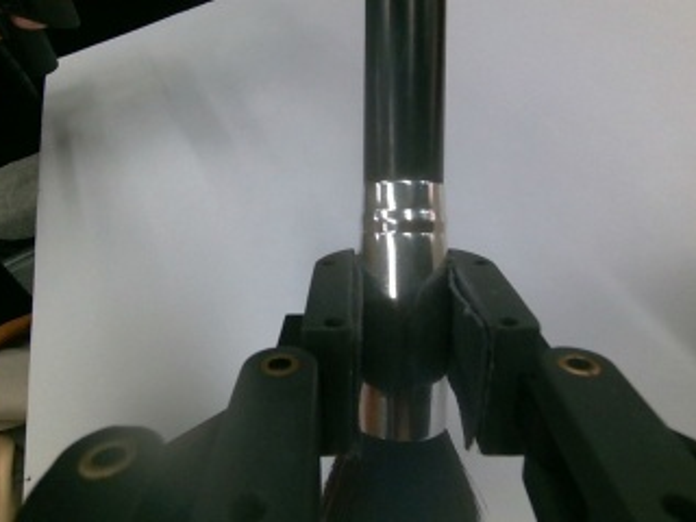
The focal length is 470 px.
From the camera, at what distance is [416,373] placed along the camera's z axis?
0.085m

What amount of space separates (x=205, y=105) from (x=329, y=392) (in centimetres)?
32.7

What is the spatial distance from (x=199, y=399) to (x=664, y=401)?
18.9 cm

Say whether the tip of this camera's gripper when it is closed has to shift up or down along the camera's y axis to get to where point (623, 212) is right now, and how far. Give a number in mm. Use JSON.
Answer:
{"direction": "up", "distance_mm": 30}

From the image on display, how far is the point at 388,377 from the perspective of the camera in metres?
0.086

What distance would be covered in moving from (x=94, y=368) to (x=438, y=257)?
0.215 m

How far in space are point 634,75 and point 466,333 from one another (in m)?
0.272

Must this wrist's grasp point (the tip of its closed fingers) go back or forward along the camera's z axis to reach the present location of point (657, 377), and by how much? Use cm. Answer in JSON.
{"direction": "forward", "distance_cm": 6.4}

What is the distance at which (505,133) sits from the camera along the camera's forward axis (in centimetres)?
26.8

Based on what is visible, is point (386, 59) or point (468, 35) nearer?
point (386, 59)

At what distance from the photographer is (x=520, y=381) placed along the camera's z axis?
0.237ft

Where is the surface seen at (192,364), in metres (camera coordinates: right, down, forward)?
(-0.073, 0.049, 0.225)

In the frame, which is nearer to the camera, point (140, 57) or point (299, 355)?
point (299, 355)

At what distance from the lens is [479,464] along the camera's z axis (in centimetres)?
17.3

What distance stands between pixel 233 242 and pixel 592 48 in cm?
25.4

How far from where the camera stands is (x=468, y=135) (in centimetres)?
27.4

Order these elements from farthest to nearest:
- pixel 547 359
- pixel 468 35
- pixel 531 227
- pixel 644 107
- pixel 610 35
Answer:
pixel 468 35, pixel 610 35, pixel 644 107, pixel 531 227, pixel 547 359

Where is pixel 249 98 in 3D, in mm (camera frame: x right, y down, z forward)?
(-72, -118, 344)

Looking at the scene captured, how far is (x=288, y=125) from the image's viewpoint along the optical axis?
12.45 inches

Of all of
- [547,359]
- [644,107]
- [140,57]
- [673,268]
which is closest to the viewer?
[547,359]

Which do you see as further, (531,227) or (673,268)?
(531,227)

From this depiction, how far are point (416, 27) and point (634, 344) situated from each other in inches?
6.50

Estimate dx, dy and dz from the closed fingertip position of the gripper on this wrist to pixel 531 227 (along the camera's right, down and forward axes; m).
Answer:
(0.078, -0.023, 0.115)

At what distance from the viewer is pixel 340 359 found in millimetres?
71

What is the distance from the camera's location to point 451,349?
0.087 meters

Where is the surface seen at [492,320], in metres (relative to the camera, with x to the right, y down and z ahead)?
(0.023, 0.009, 0.073)

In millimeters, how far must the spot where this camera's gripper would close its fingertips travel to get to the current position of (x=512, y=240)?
133
